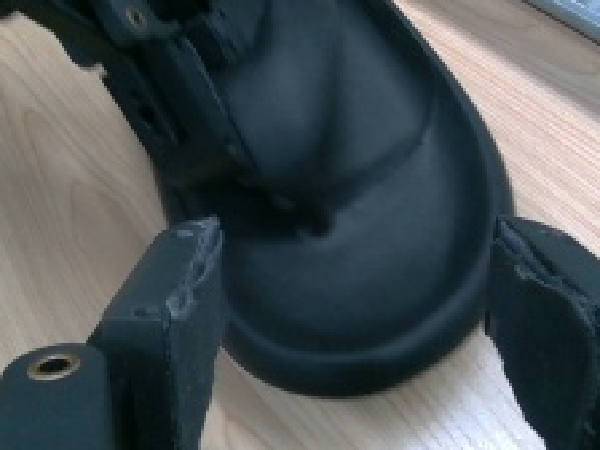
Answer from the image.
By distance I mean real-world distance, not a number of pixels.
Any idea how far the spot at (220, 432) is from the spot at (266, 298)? 5.3 centimetres.
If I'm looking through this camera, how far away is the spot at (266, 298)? 16.8 centimetres.
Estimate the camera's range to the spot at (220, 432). 18.8 centimetres.
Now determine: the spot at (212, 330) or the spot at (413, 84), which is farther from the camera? The spot at (413, 84).
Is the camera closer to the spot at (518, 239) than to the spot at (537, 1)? Yes.
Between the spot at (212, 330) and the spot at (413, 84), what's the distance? 14.2 centimetres.
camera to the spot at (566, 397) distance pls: 7.7 centimetres.
